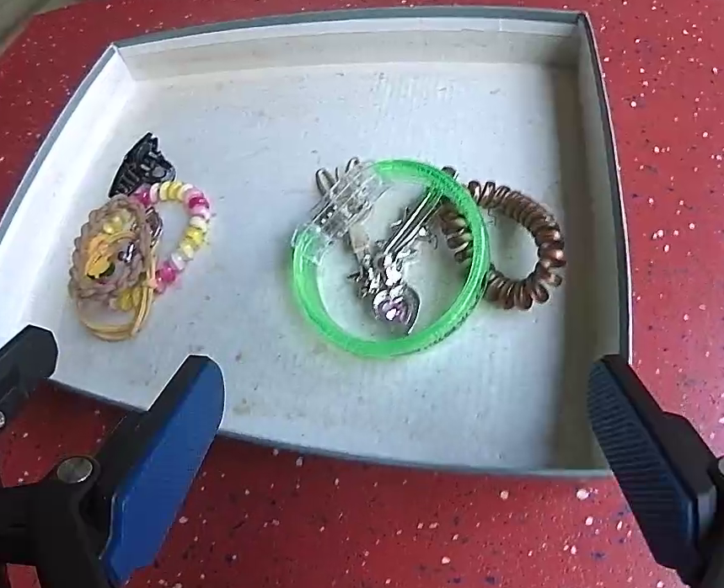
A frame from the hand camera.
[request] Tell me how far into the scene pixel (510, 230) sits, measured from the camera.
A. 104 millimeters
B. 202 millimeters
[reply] B
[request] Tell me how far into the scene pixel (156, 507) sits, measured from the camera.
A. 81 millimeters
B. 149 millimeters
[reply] A
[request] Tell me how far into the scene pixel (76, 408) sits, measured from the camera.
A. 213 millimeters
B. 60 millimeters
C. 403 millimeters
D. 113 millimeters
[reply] A
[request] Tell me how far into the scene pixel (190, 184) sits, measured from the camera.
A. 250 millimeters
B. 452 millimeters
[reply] A
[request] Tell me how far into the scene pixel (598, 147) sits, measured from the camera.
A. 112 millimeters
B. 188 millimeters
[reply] B
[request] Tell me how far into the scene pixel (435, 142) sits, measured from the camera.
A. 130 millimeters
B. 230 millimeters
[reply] B
